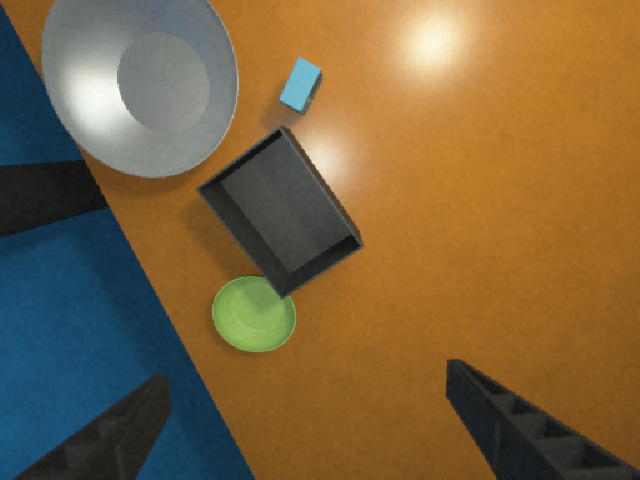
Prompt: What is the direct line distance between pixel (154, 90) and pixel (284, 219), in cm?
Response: around 18.4cm

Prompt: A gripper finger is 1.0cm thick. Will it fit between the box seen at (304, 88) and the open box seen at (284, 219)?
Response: yes

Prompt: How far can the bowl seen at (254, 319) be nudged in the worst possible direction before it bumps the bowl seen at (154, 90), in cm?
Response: around 12.5cm

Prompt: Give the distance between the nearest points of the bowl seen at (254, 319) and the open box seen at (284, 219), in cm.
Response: around 0.6cm

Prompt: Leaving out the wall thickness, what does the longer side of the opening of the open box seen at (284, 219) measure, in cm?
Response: around 12.9cm

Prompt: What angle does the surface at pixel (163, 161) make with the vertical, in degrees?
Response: around 43 degrees

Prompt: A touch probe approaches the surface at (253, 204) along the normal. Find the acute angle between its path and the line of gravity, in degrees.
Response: around 0 degrees

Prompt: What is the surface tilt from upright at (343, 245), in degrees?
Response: around 1 degree

